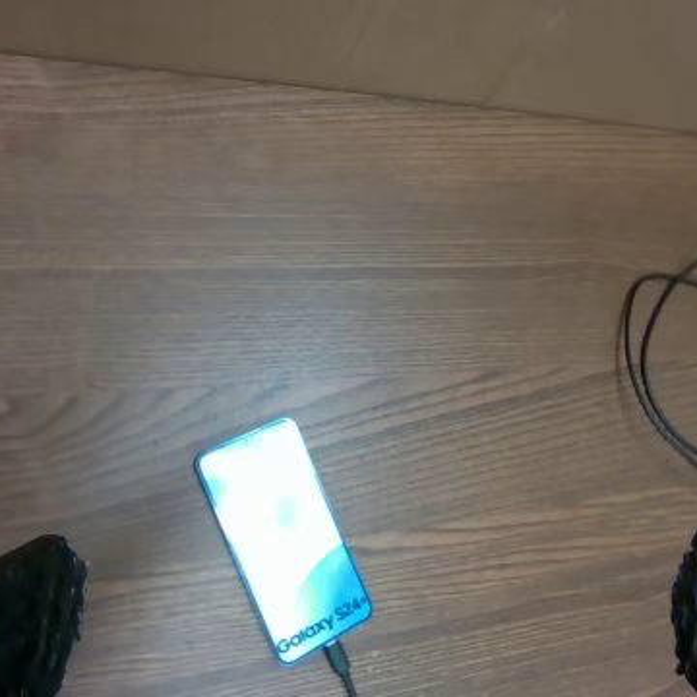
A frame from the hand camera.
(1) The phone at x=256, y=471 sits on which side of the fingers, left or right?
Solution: Left.
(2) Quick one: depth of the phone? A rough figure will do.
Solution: 18 in.
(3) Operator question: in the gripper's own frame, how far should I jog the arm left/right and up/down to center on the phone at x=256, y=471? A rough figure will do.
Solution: Left by 4 in, then down by 8 in.
